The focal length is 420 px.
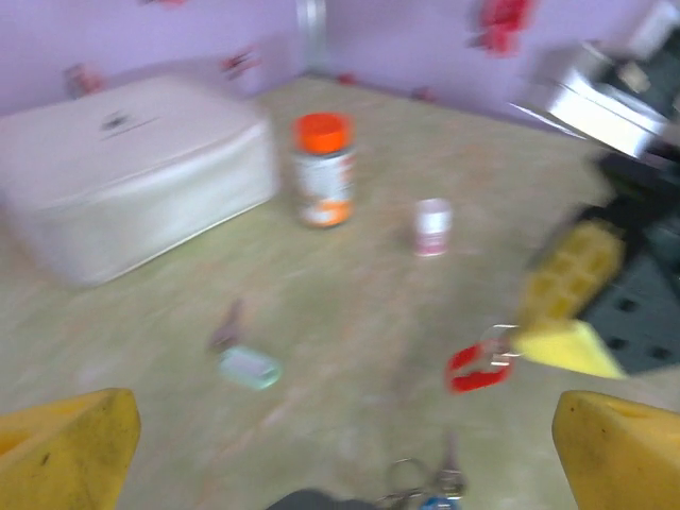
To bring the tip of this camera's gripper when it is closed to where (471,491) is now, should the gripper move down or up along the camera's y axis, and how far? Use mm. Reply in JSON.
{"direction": "down", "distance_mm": 113}

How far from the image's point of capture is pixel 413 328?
344 millimetres

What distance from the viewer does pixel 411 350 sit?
0.328 metres

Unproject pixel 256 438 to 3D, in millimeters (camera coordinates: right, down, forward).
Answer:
(-56, 122, 277)

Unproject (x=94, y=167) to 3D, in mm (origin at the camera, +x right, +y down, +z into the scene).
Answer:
(-222, -79, 373)

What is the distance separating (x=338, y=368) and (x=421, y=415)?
2.74 inches

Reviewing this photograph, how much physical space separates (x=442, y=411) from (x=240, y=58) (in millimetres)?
674

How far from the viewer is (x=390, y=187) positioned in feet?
1.675

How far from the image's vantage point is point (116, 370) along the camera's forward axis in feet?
1.046

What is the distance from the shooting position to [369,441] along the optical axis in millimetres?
273

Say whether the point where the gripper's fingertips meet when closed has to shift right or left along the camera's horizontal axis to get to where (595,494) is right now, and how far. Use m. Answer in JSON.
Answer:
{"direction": "right", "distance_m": 0.049}

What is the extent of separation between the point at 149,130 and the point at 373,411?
35.4 cm

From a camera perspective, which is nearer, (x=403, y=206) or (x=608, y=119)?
(x=608, y=119)

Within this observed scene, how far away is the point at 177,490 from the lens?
0.253m

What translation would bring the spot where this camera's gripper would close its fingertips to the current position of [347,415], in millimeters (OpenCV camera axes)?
(4, 82, 193)

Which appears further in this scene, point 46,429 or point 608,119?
point 608,119

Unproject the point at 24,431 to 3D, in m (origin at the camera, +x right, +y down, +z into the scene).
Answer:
(-0.054, 0.030, 0.070)

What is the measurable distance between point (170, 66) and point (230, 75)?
4.58 inches

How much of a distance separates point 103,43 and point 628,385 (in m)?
0.682

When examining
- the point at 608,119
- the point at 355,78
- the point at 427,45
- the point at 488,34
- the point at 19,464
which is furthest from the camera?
the point at 355,78

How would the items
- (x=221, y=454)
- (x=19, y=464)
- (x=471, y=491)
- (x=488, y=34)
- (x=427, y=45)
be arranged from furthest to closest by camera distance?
(x=427, y=45), (x=488, y=34), (x=221, y=454), (x=471, y=491), (x=19, y=464)

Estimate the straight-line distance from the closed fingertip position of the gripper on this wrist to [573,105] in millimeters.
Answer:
116

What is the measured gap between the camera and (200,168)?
1.323 feet

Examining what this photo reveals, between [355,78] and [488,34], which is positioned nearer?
[488,34]

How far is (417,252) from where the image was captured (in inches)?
16.40

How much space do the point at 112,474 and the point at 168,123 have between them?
42.3 centimetres

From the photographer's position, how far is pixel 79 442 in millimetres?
74
